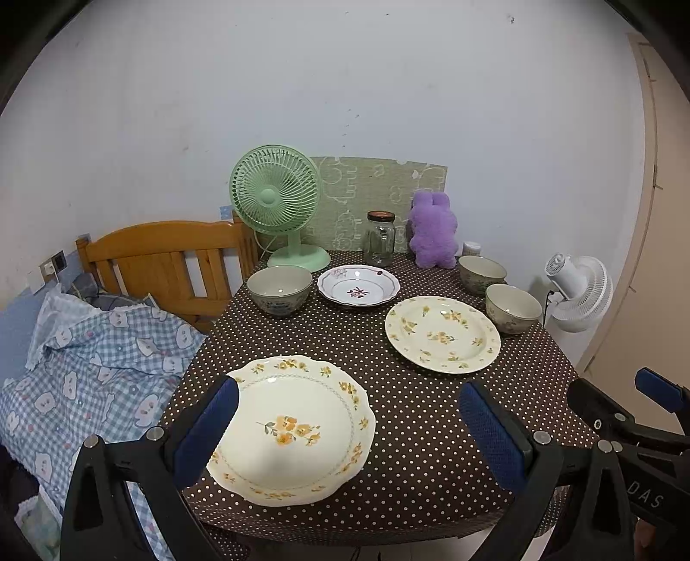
Find a round yellow-flowered plate. Give the pixel, then the depth in inches. Answer "unknown" if you can't see it.
(442,332), 18.0 inches

Compute the depth of the spot at (252,510) in camera coordinates.
7.9 inches

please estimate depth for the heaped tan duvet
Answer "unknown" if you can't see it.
unknown

What depth would a depth sensor at the camera report for the spot at (279,439)?
11.0 inches

In this picture, how far from the camera is the purple plush toy? Answer "unknown" if you can't see it.
26.2 inches

